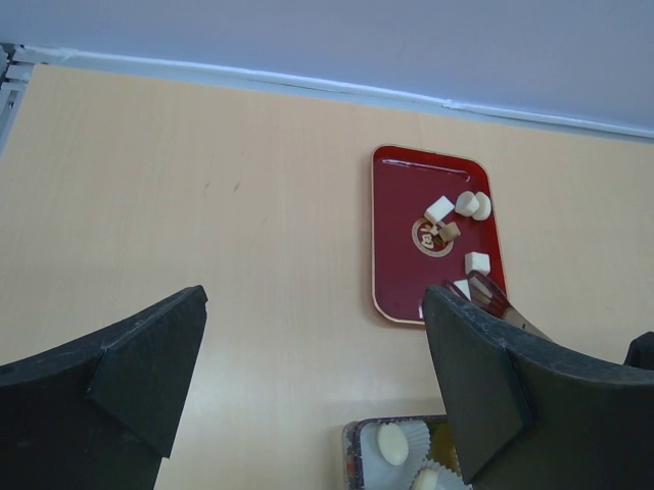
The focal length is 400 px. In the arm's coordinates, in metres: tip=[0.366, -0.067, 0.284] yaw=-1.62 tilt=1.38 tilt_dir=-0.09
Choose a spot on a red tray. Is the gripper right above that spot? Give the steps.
Red tray: pixel (410, 178)
Where the gripper would land: (266, 397)
Error right in the image ≈ 0.169 m
Error up in the image ≈ 0.279 m
Image right, in the arm's axes = (cos(yaw), sin(yaw)) = (cos(-1.62), sin(-1.62)) = (-0.049, -0.999)
Image up, in the arm's axes = (-sin(yaw), cos(yaw)) = (0.999, -0.049)
Move = error right * image right + error up * image up = 0.169 * (-0.049, -0.999) + 0.279 * (0.999, -0.049) = (0.270, -0.183) m
Goal = tip + move = (0.366, -0.067) + (0.270, -0.183) = (0.636, -0.250) m
Distance to move = sqrt(0.270^2 + (-0.183)^2) = 0.326 m
Lined up (within 0.02 m)? 0.326 >= 0.02, so no
